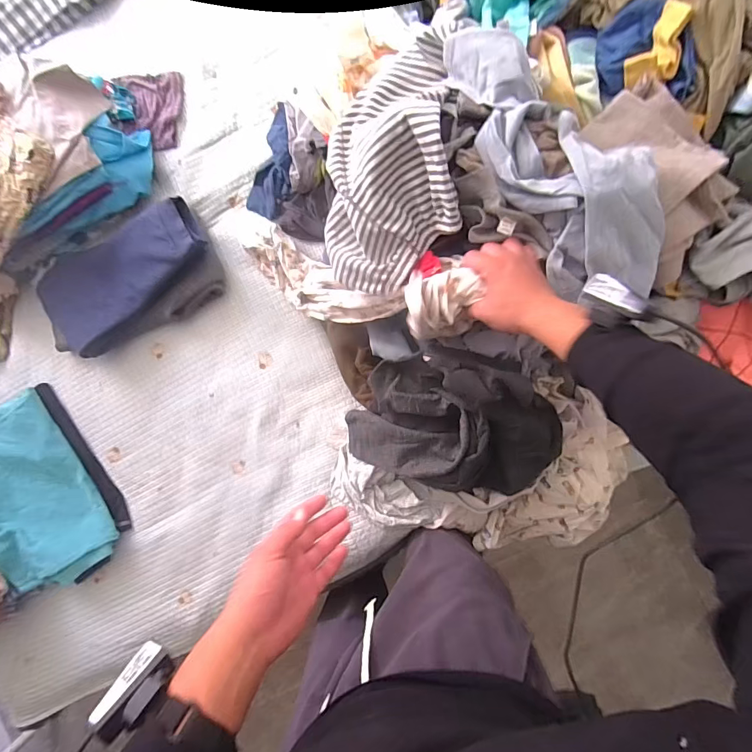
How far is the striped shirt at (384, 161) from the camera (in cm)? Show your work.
Opposite edges: (433, 30), (349, 289)
Actual span ≈ 38.9 cm
Span in the image = √((433 - 349)² + (289 - 30)²) = 272 px
Focal length ≈ 430 px
Depth = focal length · actual span / span in the image = 430 · 38.9 / 272 = 61.5 cm
